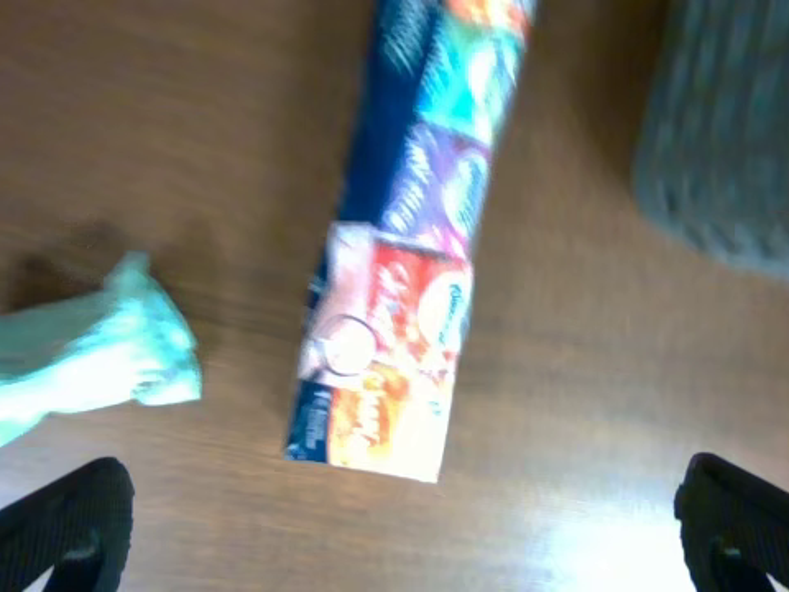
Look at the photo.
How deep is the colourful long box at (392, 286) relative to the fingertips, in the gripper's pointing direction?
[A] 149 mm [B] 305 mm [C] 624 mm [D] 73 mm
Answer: [A] 149 mm
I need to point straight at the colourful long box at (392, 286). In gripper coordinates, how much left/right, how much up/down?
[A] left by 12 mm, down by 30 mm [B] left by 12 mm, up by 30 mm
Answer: [A] left by 12 mm, down by 30 mm
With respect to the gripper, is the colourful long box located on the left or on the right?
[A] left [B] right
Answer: [A] left
